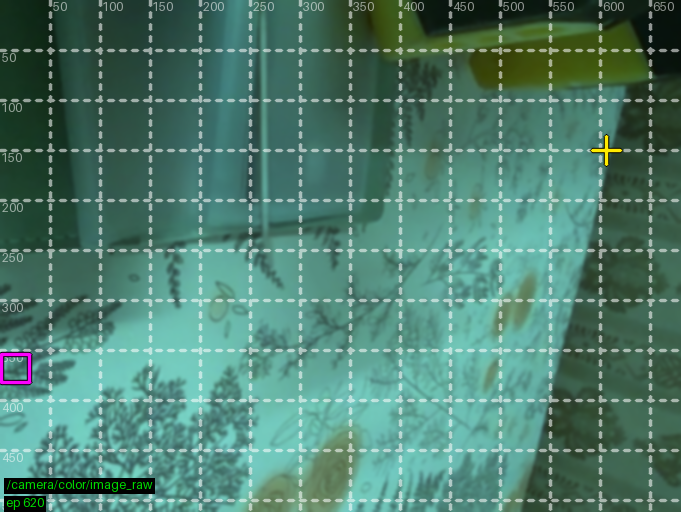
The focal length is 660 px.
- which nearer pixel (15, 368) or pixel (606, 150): Pixel (15, 368)
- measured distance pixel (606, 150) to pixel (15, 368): 49.3 centimetres
